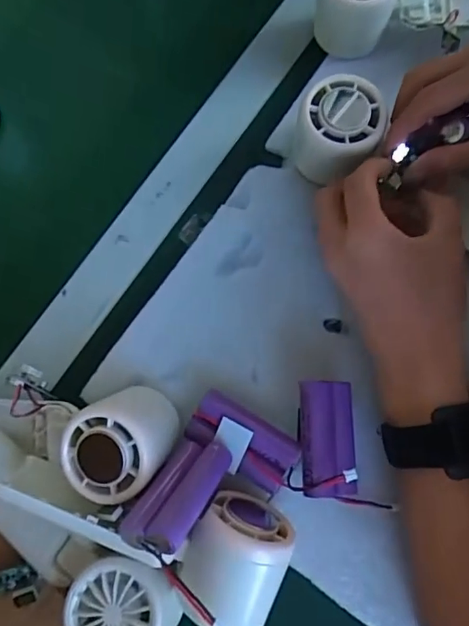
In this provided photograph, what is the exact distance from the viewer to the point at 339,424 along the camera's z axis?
11.86 inches

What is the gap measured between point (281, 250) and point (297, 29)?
0.644 feet

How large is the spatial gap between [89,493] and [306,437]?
0.419 feet

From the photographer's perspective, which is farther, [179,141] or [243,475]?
[179,141]

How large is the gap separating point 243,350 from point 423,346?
0.12 meters

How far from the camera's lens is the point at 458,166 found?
0.30 meters

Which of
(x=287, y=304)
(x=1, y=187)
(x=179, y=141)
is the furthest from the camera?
(x=1, y=187)

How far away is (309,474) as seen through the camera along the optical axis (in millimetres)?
295

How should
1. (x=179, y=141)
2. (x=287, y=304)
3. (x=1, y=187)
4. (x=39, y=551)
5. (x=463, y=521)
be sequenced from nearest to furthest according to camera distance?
(x=463, y=521) → (x=39, y=551) → (x=287, y=304) → (x=179, y=141) → (x=1, y=187)

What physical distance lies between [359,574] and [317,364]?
12.7cm

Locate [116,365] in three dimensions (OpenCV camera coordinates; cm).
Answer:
(-7.9, 3.5, 34.1)

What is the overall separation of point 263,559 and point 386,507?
0.09 meters

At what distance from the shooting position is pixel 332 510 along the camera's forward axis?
0.31 meters

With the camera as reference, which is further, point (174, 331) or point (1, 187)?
point (1, 187)

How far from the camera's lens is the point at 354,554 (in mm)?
309

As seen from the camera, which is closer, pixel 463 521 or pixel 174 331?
pixel 463 521

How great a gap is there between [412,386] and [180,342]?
0.495 feet

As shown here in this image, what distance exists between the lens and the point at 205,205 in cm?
37.9

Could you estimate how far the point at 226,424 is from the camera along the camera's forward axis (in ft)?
1.01

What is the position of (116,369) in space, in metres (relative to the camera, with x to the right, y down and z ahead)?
(-0.079, 0.037, 0.340)

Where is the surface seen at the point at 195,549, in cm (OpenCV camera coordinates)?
(-2.0, 12.5, 27.2)

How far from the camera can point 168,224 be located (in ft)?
1.26

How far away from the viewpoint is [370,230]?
270 millimetres
